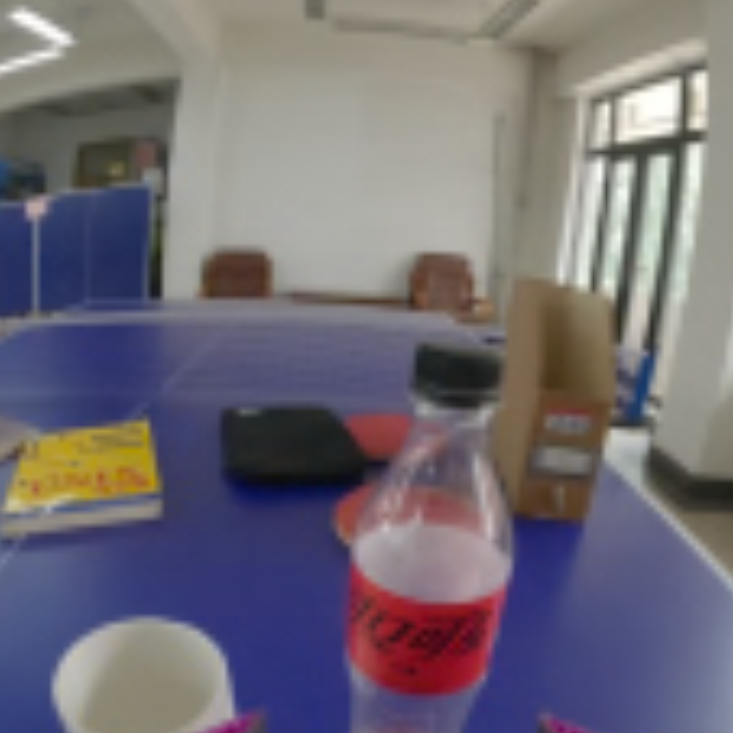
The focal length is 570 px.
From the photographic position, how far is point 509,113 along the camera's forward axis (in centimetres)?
602.0

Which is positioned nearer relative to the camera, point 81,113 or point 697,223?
point 697,223

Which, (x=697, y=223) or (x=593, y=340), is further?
(x=697, y=223)

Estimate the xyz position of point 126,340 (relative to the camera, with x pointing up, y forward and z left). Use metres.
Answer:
(0.102, 1.484, 0.661)

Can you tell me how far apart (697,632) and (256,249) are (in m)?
6.113

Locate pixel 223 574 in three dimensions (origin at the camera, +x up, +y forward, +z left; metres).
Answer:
(-0.176, 0.463, 0.128)

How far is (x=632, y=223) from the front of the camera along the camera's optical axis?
14.899 feet

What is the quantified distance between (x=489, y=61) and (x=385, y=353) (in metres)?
5.858

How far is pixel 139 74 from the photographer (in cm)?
551.8

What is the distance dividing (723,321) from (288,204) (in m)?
4.752

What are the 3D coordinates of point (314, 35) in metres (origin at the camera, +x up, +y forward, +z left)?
(3.892, 5.643, 0.639)

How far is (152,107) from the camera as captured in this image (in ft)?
24.917

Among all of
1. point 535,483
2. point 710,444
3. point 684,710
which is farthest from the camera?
point 710,444

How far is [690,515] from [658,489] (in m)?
0.353

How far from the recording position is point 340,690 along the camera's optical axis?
0.335 m

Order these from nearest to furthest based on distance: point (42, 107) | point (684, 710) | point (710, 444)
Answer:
1. point (684, 710)
2. point (710, 444)
3. point (42, 107)

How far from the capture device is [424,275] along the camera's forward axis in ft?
19.844

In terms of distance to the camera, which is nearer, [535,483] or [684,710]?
[684,710]

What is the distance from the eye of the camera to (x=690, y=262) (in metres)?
2.812

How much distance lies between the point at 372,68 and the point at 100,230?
135.57 inches

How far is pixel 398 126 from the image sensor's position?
6001mm

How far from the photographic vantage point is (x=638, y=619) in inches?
16.81

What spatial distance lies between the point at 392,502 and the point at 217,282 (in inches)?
230.53
